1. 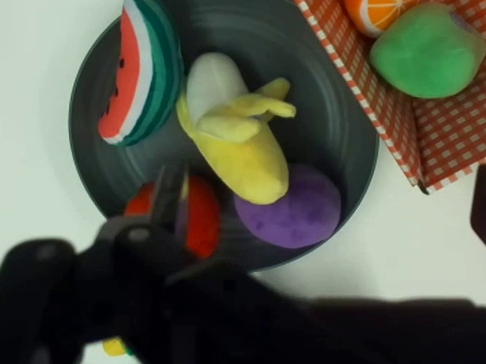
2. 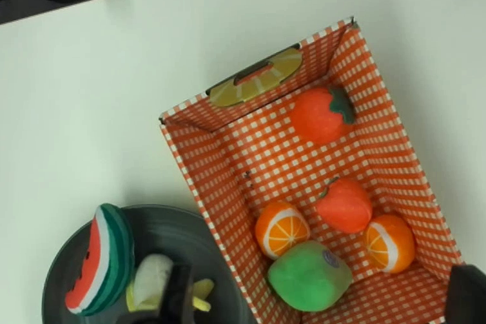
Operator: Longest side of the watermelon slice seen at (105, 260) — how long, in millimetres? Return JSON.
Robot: {"answer_mm": 111}
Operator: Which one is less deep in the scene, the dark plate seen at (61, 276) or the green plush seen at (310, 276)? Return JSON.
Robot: {"answer": "green plush"}
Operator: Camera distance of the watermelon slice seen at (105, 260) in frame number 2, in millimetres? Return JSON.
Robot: {"answer_mm": 456}
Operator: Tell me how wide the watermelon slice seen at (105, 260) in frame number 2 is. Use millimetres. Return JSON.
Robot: {"answer_mm": 49}
